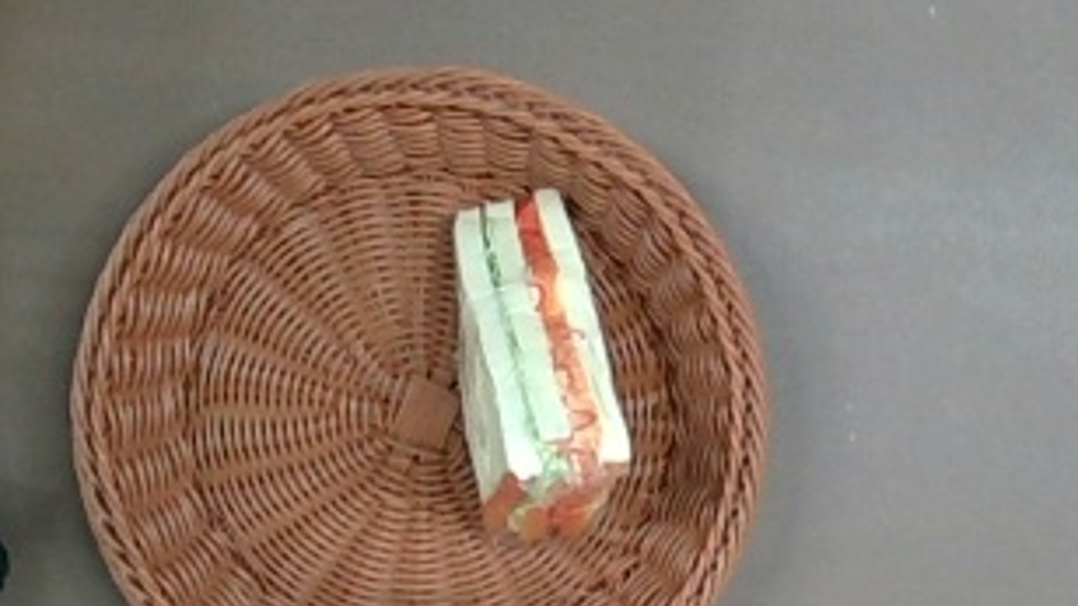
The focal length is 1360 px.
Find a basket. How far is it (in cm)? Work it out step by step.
Location: (257, 453)
Opposite edges: (71, 416), (764, 416)
Span in pixels = 764 - 71 = 693 px
Actual span ≈ 29.2 cm
Depth = focal length * actual span / span in pixels = 1360 * 29.2 / 693 = 57.3 cm
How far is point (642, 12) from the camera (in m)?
0.609
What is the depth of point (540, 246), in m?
0.563
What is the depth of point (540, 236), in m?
0.566
